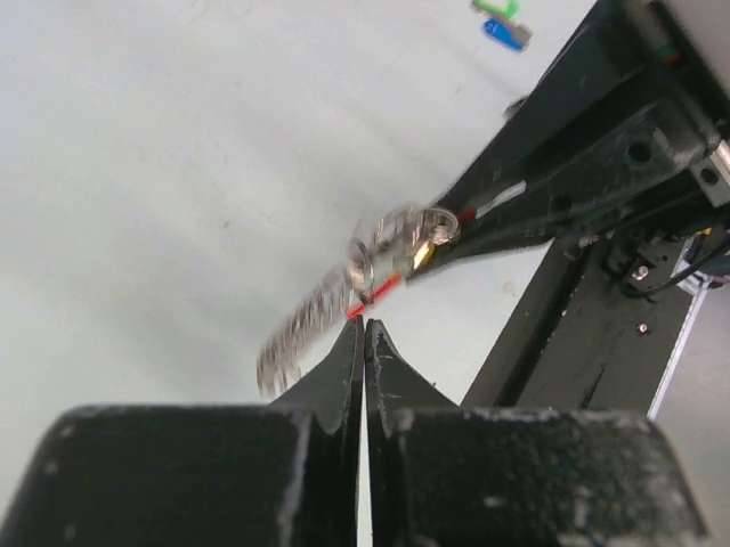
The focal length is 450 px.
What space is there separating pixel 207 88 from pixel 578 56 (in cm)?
33.2

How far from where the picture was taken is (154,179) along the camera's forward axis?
35.9 centimetres

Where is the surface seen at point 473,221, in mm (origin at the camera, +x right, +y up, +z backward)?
(45, 24, -192)

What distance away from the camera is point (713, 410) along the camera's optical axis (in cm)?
42.9

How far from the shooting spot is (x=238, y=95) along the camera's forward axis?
1.288 feet

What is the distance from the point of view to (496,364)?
39.5 centimetres

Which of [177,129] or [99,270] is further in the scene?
[177,129]

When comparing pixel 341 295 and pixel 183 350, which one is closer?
pixel 341 295

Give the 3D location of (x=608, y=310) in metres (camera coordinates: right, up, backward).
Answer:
(0.230, -0.032, -0.426)

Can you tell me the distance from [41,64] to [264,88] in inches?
6.94

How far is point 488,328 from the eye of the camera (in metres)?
0.398

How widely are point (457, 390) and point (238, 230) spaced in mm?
227

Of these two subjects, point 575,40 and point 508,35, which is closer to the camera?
point 575,40

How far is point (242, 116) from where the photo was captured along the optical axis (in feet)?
1.276

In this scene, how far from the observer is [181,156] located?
368 millimetres

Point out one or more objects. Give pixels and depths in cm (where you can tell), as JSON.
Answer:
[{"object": "green key", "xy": [496, 10]}, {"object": "blue key", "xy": [505, 34], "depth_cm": 47.9}, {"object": "thin red strip", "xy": [376, 294]}]

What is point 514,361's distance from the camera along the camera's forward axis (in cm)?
40.0
